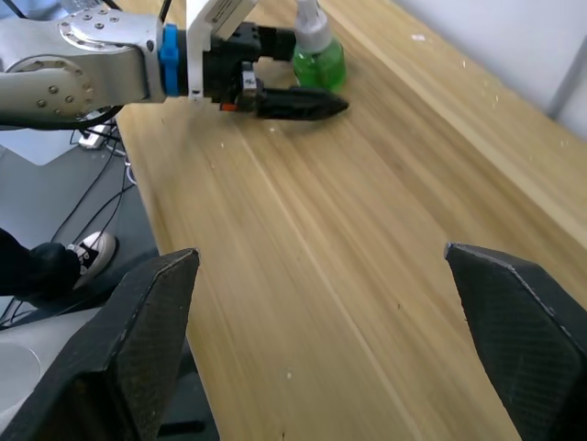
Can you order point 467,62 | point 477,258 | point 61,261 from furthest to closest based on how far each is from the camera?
point 61,261 → point 467,62 → point 477,258

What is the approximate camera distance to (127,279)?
7.7cm

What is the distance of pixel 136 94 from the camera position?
26.1 cm

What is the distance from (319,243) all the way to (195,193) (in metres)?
0.12

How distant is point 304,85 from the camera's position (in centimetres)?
29.5

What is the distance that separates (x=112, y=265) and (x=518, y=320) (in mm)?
1085

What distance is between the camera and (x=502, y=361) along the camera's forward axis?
0.08 m

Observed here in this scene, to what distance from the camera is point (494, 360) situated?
3.19 inches

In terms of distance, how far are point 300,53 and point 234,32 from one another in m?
0.06

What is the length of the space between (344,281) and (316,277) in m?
0.02

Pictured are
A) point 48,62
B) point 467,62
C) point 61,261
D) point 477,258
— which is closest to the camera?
point 477,258

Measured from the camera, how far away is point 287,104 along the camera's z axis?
284 mm

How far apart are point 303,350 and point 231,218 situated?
0.396 feet

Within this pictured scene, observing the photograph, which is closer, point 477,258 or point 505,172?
point 477,258

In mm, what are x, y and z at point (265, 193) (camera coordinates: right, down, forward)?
(-24, -22, 298)

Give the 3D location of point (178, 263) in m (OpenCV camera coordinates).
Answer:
(-0.028, 0.011, 0.088)

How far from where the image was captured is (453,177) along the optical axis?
261 mm

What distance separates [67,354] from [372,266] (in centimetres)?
20.7

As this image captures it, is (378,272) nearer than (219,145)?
Yes

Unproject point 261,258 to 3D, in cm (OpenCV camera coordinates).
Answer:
(-2.4, 2.9, 26.8)

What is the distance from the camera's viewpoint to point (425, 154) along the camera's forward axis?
27.4cm

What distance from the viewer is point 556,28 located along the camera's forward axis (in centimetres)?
22.2
